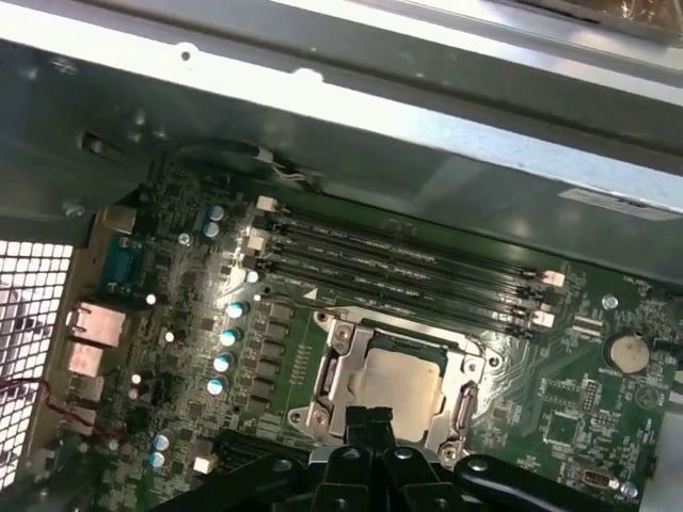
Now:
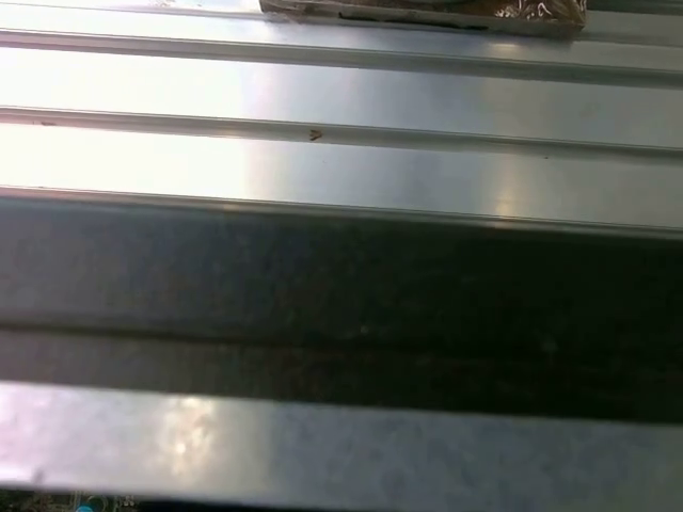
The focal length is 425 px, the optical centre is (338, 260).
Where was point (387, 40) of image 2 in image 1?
[513, 17]
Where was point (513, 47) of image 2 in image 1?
[617, 43]
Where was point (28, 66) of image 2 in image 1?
out of view
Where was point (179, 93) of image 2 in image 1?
hidden
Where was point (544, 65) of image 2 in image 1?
[639, 64]
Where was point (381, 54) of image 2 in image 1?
[505, 29]
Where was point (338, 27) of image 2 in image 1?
out of view
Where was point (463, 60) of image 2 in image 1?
[572, 47]
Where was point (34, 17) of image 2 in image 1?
out of view
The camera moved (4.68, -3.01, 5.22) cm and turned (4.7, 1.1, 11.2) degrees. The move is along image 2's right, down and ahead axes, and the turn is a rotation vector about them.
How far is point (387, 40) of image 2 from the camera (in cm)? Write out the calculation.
Same point in image 1: (513, 17)
Lens distortion: small
Corrected for the turn = (513, 17) rotated by (-4.7, -1.1, -11.2) degrees = (452, 36)
Shift in x = 452 - 387 = 65 px
Pixels from centre = 452 - 338 = 114 px
Depth = (focal length × move right - pixels from centre × move ahead) / shift = (425 × 4.68 - 114 × 5.22) / 65 = (1989 - 595.08) / 65 = 1393.92 / 65 = 21.4 cm
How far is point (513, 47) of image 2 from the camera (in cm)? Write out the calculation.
Same point in image 1: (617, 43)
Lens distortion: small
Corrected for the turn = (617, 43) rotated by (-4.7, -1.1, -11.2) degrees = (553, 41)
Shift in x = 553 - 513 = 40 px
Pixels from centre = 553 - 338 = 215 px
Depth = (focal length × move right - pixels from centre × move ahead) / shift = (425 × 4.68 - 215 × 5.22) / 40 = (1989 - 1122.3) / 40 = 866.7 / 40 = 21.7 cm
